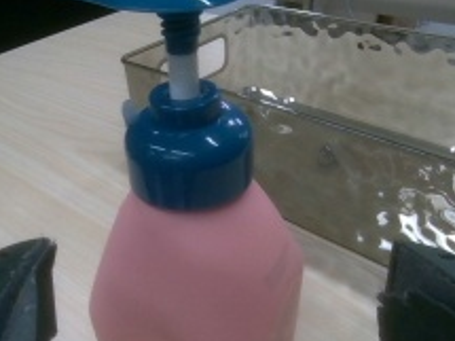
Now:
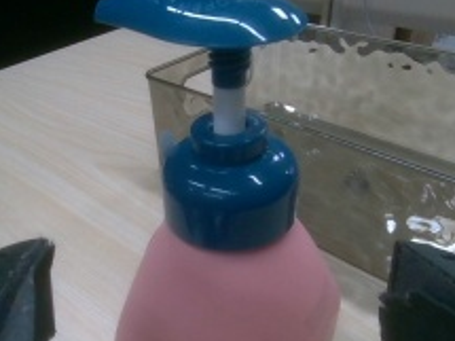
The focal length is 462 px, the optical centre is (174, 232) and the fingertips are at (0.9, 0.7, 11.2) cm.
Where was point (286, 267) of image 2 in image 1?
[244, 226]
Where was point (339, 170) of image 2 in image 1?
[309, 147]
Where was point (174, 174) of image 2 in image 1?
[136, 141]
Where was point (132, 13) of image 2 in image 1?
out of view
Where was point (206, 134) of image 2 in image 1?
[163, 100]
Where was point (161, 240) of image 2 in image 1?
[128, 205]
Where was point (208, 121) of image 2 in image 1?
[165, 89]
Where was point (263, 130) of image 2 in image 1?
[216, 95]
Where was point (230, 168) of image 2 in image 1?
[187, 131]
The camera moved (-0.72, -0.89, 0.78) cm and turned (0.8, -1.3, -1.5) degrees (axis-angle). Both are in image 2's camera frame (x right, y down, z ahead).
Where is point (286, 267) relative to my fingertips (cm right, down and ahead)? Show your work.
In image 1: (244, 226)
Lens distortion: small
With the camera's turn undone = (244, 226) rotated by (-0.8, 1.3, 1.5) degrees = (255, 234)
Disparity in y = 234 - 267 = -33 px
Pixels from centre = 234 - 232 = 2 px
Depth = (focal length * move down - pixels from centre * move ahead) / disparity = (462 * (-0.89) - 2 * 0.78) / (-33) = (-411.18 - 1.56) / (-33) = -412.74 / (-33) = 12.5 cm
Right of the camera = (x - centre x) * depth / focal length = (286 - 174) * 12.5 / 462 = 3.0 cm
Down from the camera = (y - centre y) * depth / focal length = (267 - 232) * 12.5 / 462 = 0.9 cm
From the fingertips = (right, down, depth) - fingertips = (3.0, 0.9, 12.5) - (0.9, 0.7, 11.2) = (2.1, 0.2, 1.3) cm
Would the fingertips close on that exact spot? maybe
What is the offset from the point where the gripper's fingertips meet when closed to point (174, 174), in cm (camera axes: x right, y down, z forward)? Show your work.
In image 1: (136, 141)
Lens distortion: small
With the camera's turn undone = (136, 141) rotated by (-0.8, 1.3, 1.5) degrees = (149, 147)
Disparity in y = 147 - 174 = -27 px
Pixels from centre = 147 - 232 = -85 px
Depth = (focal length * move down - pixels from centre * move ahead) / disparity = (462 * (-0.89) - (-85) * 0.78) / (-27) = (-411.18 - (-66.3)) / (-27) = -344.88 / (-27) = 12.8 cm
Right of the camera = (x - centre x) * depth / focal length = (174 - 174) * 12.8 / 462 = 0.0 cm
Down from the camera = (y - centre y) * depth / focal length = (174 - 232) * 12.8 / 462 = -1.6 cm
From the fingertips = (right, down, depth) - fingertips = (0.0, -1.6, 12.8) - (0.9, 0.7, 11.2) = (-0.9, -2.3, 1.6) cm
Would the fingertips close on that exact spot? no
